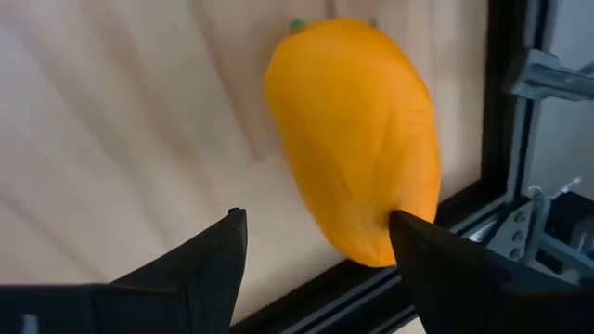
Question: hey which is further back, point <578, 83> or point <67, 62>
Answer: Point <578, 83>

Question: Assess if point <414, 175> is at a larger distance from the camera than point <510, 156>. True or false?
Answer: False

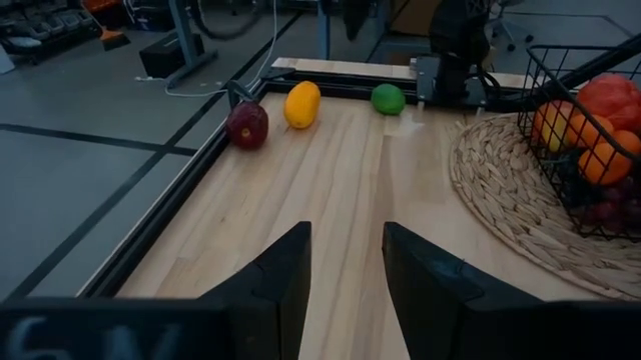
Question: hey which is further back, point <456, 222> or point <506, 62>
Answer: Point <506, 62>

Question: Assess if point <177, 52> is at a larger distance from the camera than point <100, 160>. True or false?
Answer: True

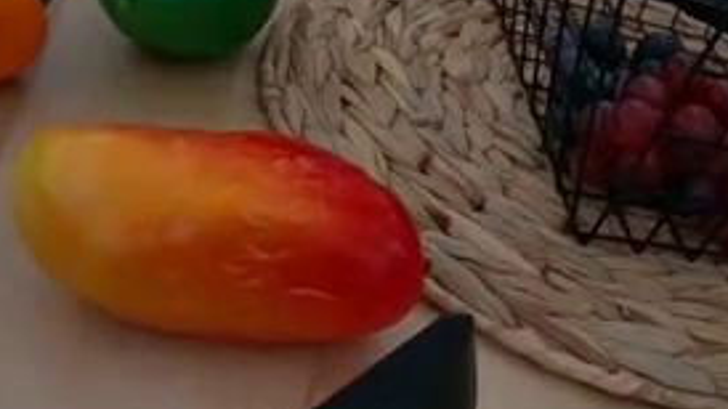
Question: hey which is further back, point <155, 264> or point <94, 99>
Answer: Point <94, 99>

Question: Assess if point <144, 150> is at a larger distance from the camera than point <591, 142>. True or false?
Answer: False

